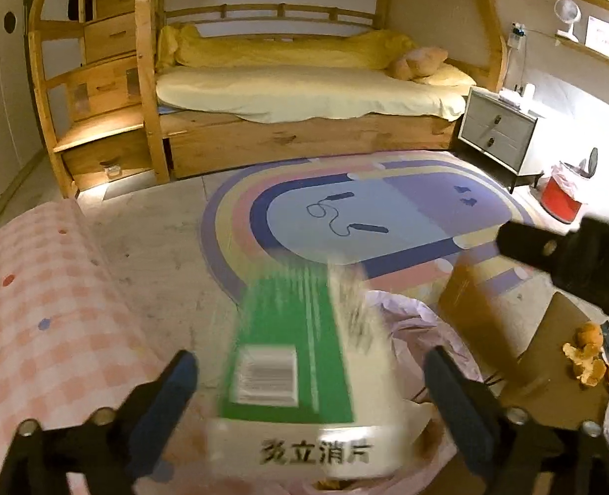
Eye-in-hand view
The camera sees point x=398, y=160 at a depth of 1369 millimeters.
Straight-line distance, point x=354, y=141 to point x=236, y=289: 928 millimeters.
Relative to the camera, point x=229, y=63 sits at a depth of 1645 millimeters.
